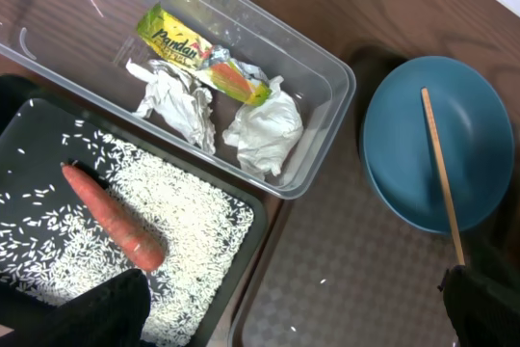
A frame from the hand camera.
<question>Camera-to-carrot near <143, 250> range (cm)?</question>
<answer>29.3cm</answer>
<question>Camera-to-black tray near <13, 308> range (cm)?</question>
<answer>27.6cm</answer>
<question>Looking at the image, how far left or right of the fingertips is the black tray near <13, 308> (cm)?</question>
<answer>Left by 25.0cm</answer>
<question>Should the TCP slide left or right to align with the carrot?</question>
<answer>Left</answer>
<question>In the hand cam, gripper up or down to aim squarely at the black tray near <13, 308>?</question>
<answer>Down</answer>
